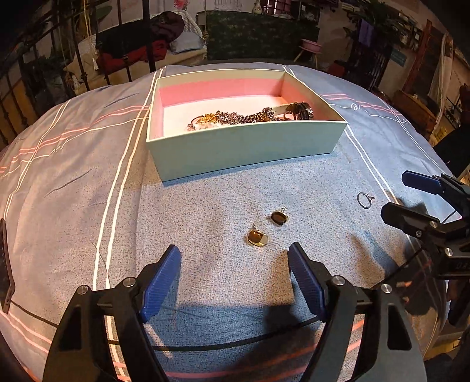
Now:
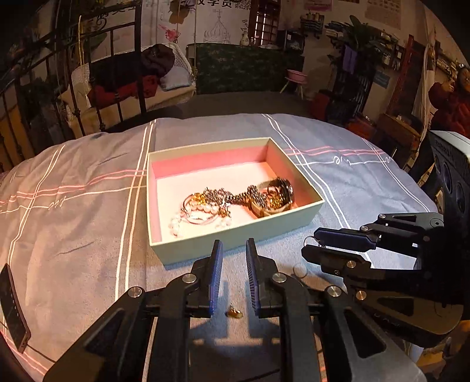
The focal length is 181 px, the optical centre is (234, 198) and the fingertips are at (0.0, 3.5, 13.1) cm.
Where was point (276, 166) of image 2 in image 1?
[293, 97]
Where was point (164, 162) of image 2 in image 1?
[173, 88]
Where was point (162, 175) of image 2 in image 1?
[170, 103]
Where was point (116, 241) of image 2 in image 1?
[113, 166]
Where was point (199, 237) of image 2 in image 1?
[207, 131]
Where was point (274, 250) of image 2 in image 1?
[293, 171]
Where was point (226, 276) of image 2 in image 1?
[237, 190]
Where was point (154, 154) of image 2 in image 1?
[162, 79]
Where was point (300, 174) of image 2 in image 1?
[320, 99]
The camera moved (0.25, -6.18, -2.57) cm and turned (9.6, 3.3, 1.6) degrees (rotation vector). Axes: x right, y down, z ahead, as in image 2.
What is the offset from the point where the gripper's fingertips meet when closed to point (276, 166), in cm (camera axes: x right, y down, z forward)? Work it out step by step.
Same point in image 1: (293, 97)
Lens distortion: too large to triangulate
Estimated depth: about 29.4 cm
Right of the camera: about 7.0 cm
Down from the camera: about -5.4 cm
From the fingertips = (right, down, depth) - fingertips = (7.0, -5.4, 29.4) - (0.0, 3.5, 13.1) = (7.0, -8.9, 16.3) cm
Between the fingers? no
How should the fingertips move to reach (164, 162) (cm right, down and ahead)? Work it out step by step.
Same point in image 1: (173, 88)
Lens distortion: too large to triangulate
Estimated depth: about 25.4 cm
Right of the camera: about -10.6 cm
Down from the camera: about -5.4 cm
From the fingertips = (right, down, depth) - fingertips = (-10.6, -5.4, 25.4) - (0.0, 3.5, 13.1) = (-10.6, -8.9, 12.3) cm
Between the fingers? no
